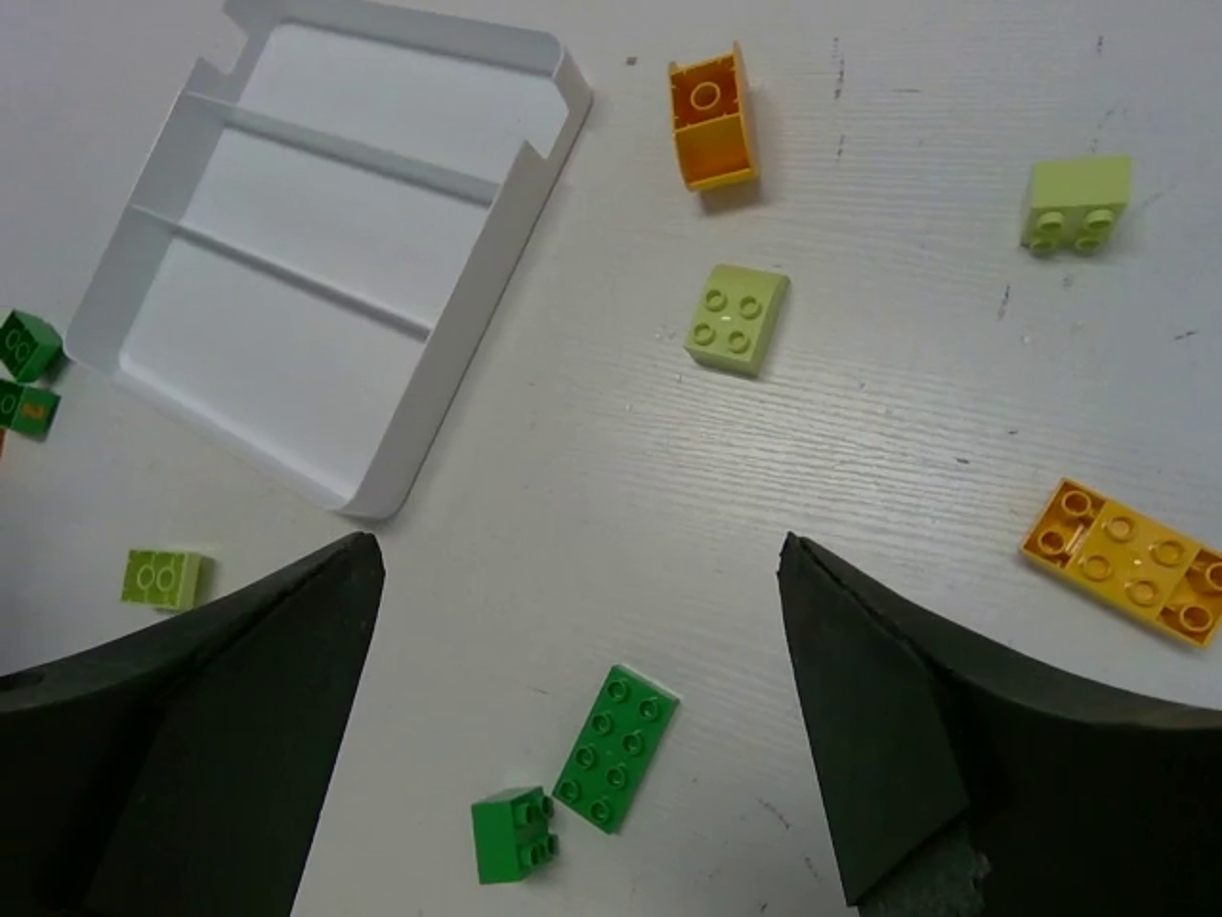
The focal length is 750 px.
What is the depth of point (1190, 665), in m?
0.26
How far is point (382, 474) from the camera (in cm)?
37.1
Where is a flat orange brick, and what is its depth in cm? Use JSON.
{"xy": [1127, 558], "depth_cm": 25.9}
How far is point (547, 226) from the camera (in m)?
0.39
